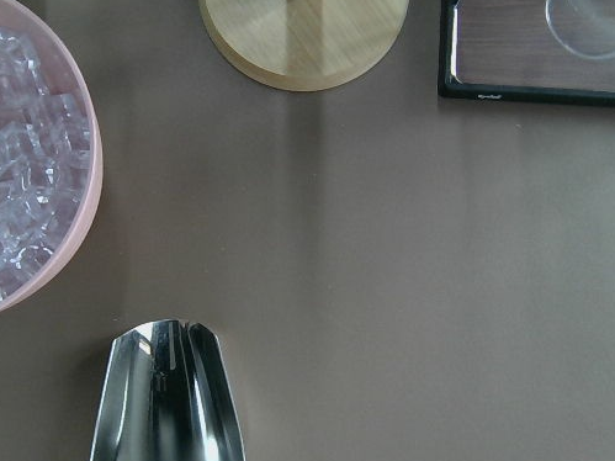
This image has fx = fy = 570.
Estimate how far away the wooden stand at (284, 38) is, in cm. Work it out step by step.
Real size ≈ 12.9 cm
Endpoints: (212, 38), (395, 38)
Apparent size = 395 - 212 = 183 px
Depth = focal length * real size / apparent size = 570 * 12.9 / 183 = 40.2 cm
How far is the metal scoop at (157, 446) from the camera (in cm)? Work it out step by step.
Real size ≈ 9.5 cm
Endpoints: (94, 438), (244, 459)
Apparent size = sqrt((244 - 94)^2 + (459 - 438)^2) = 151 px
Depth = focal length * real size / apparent size = 570 * 9.5 / 151 = 35.9 cm
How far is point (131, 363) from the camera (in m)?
0.37
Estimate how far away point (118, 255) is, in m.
0.40
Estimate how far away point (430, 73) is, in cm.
40.8
